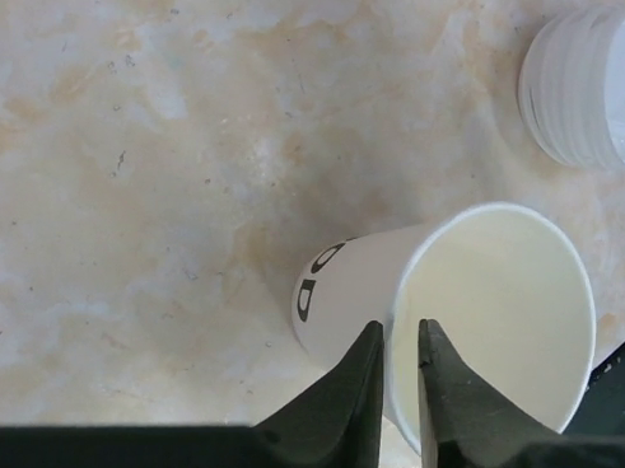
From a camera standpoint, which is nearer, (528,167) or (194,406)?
(194,406)

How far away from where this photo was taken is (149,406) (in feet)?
0.77

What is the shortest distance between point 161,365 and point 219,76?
0.12 metres

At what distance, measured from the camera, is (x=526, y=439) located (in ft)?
0.23

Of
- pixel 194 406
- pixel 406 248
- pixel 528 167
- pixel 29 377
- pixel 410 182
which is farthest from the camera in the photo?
pixel 528 167

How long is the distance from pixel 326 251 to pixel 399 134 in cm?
7.4

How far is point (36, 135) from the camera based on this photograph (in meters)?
0.22

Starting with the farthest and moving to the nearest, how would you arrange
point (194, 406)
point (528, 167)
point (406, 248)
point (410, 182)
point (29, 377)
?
point (528, 167) > point (410, 182) > point (194, 406) > point (29, 377) > point (406, 248)

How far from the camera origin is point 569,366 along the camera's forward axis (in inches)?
7.31

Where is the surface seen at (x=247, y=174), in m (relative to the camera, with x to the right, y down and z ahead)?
(-0.027, -0.026, 0.251)

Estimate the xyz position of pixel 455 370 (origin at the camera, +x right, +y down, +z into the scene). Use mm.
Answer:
(27, 26, 102)

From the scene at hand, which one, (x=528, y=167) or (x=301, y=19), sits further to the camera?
(x=528, y=167)

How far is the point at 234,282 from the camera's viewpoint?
249 millimetres

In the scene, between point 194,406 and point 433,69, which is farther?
point 433,69

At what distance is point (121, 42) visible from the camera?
0.23 m

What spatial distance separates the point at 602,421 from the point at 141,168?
0.32 m

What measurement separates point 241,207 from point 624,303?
0.27m

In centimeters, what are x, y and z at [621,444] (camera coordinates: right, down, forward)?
(1.8, 1.3, 3.0)

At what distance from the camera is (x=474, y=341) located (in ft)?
0.72

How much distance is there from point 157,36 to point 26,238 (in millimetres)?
93

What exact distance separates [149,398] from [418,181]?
0.16 metres

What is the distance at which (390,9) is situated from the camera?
0.28 meters

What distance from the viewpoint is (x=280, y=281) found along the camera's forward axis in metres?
0.26
